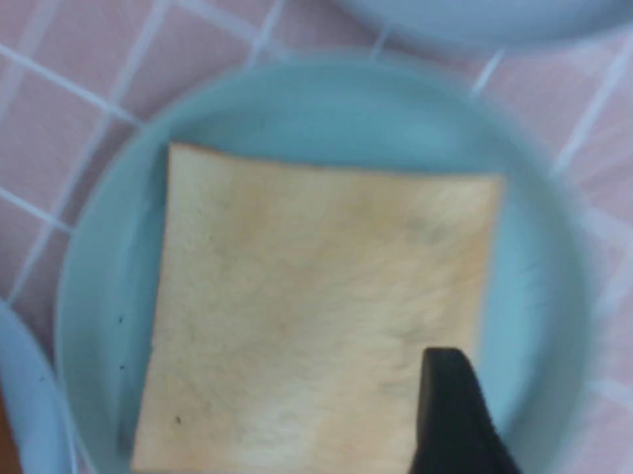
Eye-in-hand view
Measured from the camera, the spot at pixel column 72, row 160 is 0.250 m away.
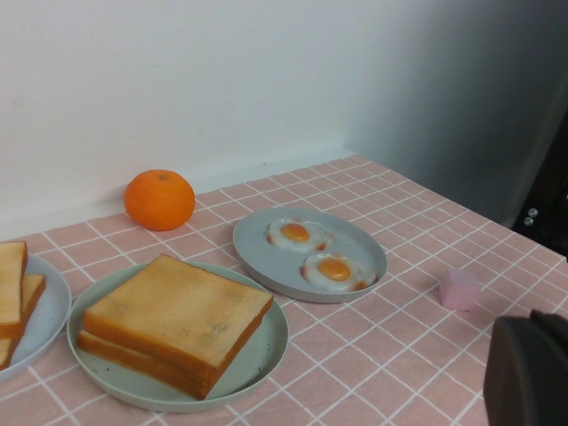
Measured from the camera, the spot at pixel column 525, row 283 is 0.718 m away.
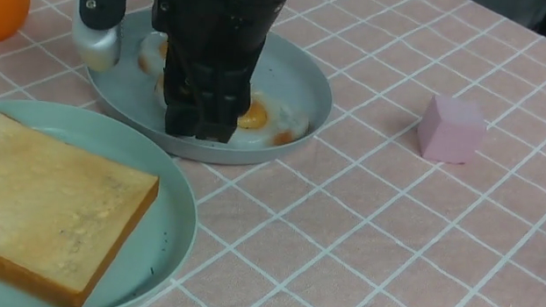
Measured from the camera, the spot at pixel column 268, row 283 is 0.465 m away.
